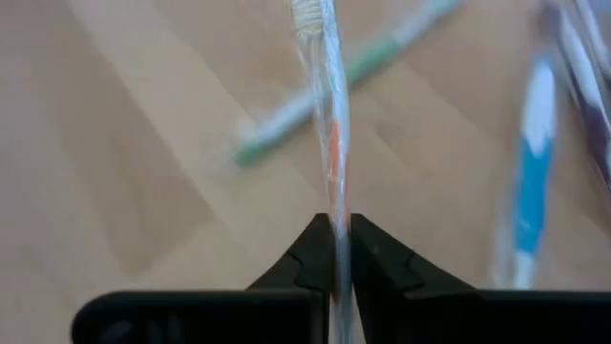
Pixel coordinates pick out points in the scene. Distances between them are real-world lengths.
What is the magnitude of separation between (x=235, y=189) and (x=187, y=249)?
1.43 inches

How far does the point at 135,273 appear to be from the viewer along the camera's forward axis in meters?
0.142

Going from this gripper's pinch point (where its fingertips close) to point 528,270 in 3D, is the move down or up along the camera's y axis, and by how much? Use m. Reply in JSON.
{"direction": "down", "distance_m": 0.025}

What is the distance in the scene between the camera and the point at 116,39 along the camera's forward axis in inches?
7.91

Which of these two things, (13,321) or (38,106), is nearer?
(13,321)

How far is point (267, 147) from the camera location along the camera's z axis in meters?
0.165

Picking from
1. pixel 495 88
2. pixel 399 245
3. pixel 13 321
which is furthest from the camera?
pixel 495 88

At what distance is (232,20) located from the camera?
0.670 ft

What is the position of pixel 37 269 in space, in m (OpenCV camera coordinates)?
(-0.127, 0.046, 0.144)

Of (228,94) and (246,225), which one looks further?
(228,94)

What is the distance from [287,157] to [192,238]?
0.203ft

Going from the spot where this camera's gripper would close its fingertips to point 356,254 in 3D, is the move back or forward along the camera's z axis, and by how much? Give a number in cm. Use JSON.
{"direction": "back", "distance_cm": 2.4}

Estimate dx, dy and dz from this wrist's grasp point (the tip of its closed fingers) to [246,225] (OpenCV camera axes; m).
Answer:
(-0.040, 0.007, 0.040)

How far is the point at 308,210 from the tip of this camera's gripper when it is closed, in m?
0.043

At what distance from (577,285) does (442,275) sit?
0.386 feet

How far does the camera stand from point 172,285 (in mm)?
139

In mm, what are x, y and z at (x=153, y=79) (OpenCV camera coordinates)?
(-94, -57, 186)

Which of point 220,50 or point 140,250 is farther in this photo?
point 220,50

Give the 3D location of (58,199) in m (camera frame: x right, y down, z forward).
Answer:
(-0.129, 0.013, 0.158)

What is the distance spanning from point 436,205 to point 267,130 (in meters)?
0.095

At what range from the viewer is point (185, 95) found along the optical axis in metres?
0.181

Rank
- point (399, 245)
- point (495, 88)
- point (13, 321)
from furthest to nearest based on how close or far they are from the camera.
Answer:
point (495, 88)
point (13, 321)
point (399, 245)

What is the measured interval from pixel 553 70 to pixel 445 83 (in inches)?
2.43

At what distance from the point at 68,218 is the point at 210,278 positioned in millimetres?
81

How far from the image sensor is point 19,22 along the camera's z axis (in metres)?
0.210

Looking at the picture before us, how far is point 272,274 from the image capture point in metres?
0.064

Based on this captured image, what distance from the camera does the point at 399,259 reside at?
7.0cm
